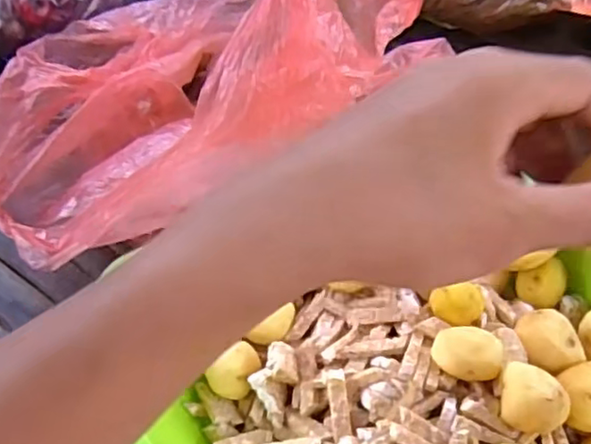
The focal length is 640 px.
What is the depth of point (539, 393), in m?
0.294
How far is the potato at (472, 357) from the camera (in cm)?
32.2
